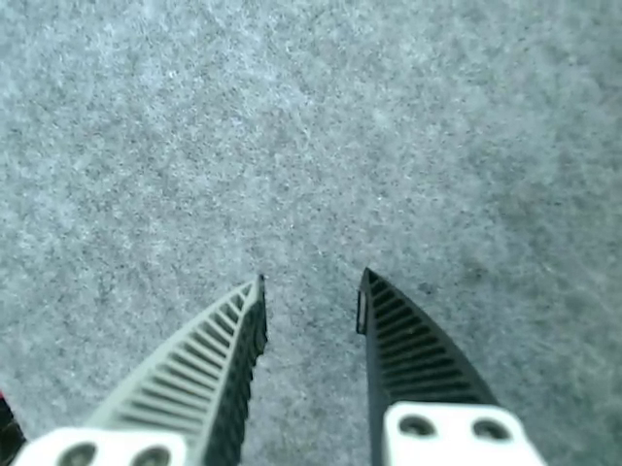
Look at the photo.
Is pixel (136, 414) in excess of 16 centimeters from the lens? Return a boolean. false
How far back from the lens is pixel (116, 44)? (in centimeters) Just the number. 13.9
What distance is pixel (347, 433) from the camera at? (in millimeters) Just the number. 146
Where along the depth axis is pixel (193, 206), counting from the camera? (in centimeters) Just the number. 14.2
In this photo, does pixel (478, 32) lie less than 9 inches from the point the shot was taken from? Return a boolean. true
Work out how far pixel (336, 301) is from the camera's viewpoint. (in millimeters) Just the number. 143
